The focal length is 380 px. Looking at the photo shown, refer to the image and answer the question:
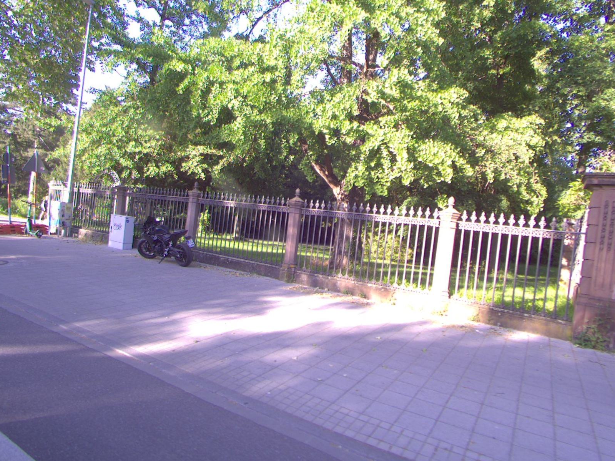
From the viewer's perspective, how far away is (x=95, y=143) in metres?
16.8

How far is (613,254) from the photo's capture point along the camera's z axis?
5.88 metres

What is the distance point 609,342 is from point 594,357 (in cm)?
65

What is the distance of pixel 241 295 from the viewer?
24.7 feet

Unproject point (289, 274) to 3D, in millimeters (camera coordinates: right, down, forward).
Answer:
(-434, 1025, 9193)

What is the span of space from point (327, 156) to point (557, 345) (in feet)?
24.6

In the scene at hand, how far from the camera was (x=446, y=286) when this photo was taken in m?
7.29

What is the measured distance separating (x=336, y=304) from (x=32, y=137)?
239ft

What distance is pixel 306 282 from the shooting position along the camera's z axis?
904cm

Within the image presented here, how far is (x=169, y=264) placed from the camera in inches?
406

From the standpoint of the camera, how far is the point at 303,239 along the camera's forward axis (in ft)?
30.5

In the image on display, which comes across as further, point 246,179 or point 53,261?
point 246,179

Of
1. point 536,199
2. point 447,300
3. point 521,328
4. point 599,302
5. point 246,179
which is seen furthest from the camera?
point 246,179

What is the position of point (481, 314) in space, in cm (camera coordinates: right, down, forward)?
(323, 151, 693)

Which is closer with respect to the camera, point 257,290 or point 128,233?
point 257,290

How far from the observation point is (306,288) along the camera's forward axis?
8.87m

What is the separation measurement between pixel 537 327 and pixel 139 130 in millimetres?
15662

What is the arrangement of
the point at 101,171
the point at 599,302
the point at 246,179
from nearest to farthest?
the point at 599,302 < the point at 101,171 < the point at 246,179

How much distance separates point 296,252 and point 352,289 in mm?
1764

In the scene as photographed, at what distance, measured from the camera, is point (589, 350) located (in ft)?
19.0

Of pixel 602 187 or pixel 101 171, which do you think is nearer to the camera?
pixel 602 187

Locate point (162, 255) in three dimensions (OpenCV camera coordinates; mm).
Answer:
(-3921, 649, 10380)

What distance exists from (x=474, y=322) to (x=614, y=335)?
2.07m
